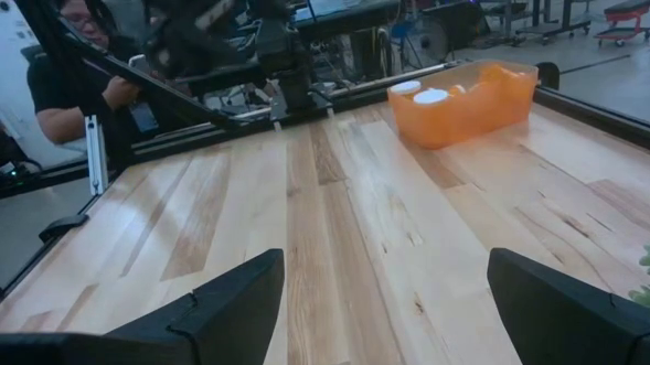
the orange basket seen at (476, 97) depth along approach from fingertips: 15.6 inches
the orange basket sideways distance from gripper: Right by 6.0 inches
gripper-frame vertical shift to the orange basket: Up by 0.7 inches
